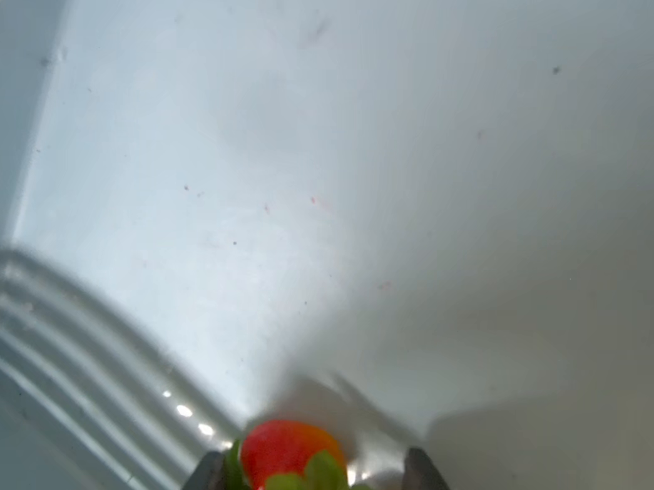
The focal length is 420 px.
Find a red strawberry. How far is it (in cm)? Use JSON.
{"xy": [281, 444], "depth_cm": 9.7}
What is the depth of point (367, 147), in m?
0.091
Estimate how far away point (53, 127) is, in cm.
11.5
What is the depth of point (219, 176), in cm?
10.2
